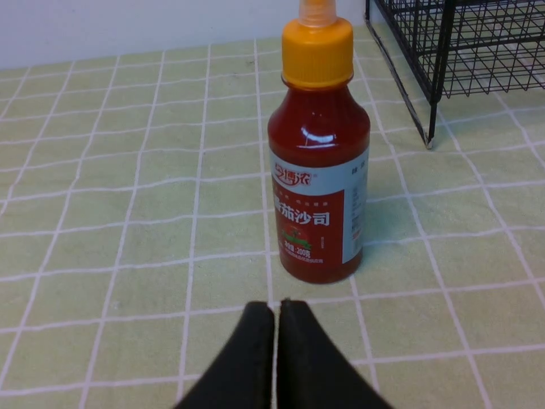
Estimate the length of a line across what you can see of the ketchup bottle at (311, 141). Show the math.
True size ≈ 4.7 cm
Opposite edges: (269, 141), (368, 141)
Size in the image = 368 - 269 = 99 px
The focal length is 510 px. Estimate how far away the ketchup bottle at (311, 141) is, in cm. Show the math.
Depth = focal length · true size / size in the image = 510 · 4.7 / 99 = 24.2 cm
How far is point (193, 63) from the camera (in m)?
0.522
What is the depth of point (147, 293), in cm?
30.2
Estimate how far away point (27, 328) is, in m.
0.291
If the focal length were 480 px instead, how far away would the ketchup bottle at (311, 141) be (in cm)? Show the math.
Depth = focal length · true size / size in the image = 480 · 4.7 / 99 = 22.8 cm
